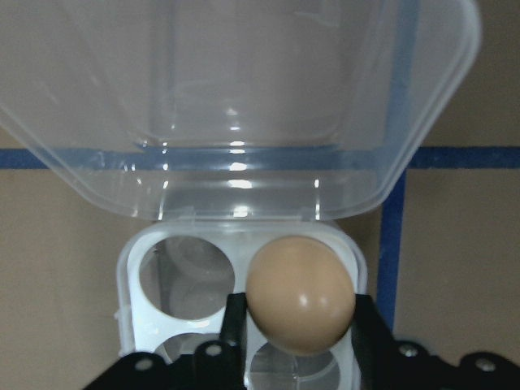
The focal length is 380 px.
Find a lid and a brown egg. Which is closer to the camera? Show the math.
Lid: at (219, 109), depth ≈ 17.3 cm
Brown egg: at (301, 294), depth ≈ 12.9 cm
Comparison: 12.9 < 17.3
Closer to the camera: brown egg
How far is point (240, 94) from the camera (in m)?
0.172
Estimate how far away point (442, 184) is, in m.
0.177
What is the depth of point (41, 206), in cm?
18.9
